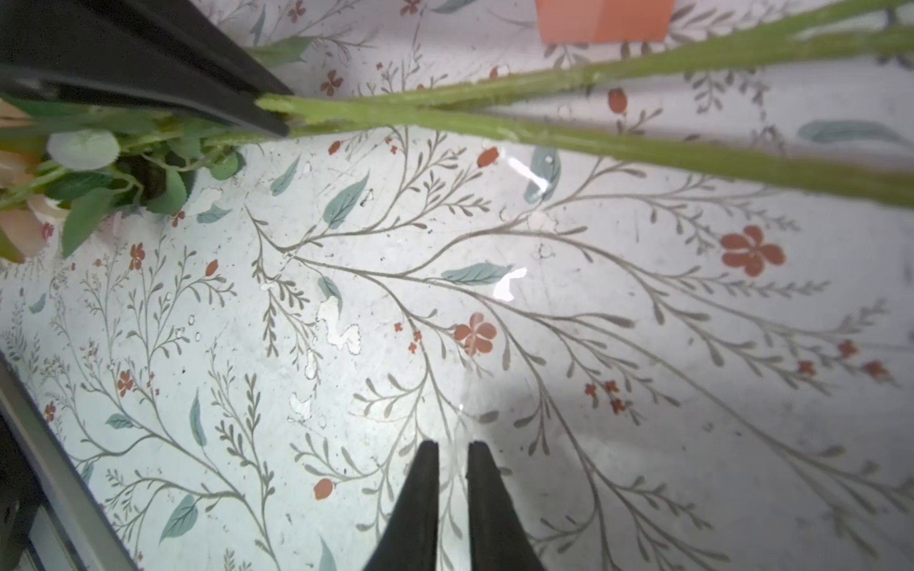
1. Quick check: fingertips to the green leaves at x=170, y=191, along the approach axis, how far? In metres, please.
The green leaves at x=170, y=191: 0.132 m.
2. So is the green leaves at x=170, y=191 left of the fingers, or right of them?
The green leaves at x=170, y=191? left.
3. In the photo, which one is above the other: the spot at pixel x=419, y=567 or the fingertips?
In the photo, the fingertips are above the spot at pixel x=419, y=567.
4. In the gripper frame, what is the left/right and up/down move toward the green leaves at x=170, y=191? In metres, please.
It's 0.175 m to the left and 0.046 m up in the gripper's frame.
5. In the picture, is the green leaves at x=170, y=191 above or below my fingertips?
The green leaves at x=170, y=191 appears above the fingertips in the picture.
